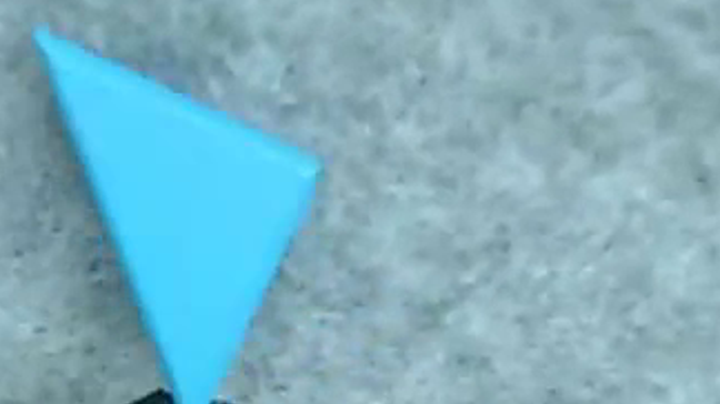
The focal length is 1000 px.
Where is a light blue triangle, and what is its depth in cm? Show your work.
Location: (205, 196)
Endpoints: (110, 231), (304, 154)
Size in pixels = √((304 - 110)² + (231 - 154)²) = 209 px
Actual size ≈ 2.3 cm
Depth = focal length × actual size / size in pixels = 1000 × 2.3 / 209 = 11.0 cm
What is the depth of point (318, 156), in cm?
11.8
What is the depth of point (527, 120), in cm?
11.6
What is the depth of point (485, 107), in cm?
11.5
